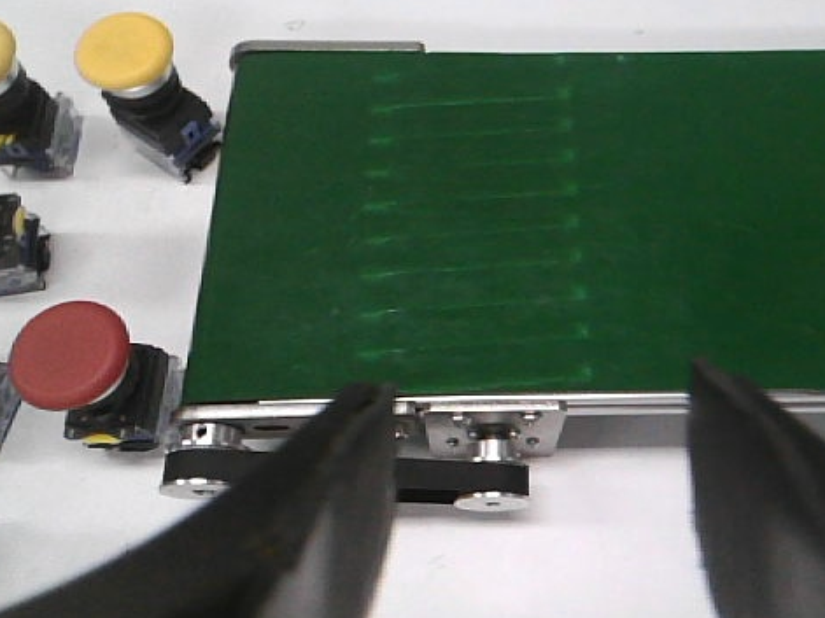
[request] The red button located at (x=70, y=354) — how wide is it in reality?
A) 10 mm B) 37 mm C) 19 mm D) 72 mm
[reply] B) 37 mm
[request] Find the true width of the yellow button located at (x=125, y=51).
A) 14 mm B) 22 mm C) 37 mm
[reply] C) 37 mm
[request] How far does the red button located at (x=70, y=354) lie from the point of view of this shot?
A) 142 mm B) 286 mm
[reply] B) 286 mm
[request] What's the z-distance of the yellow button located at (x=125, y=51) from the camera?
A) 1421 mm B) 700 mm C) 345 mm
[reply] C) 345 mm
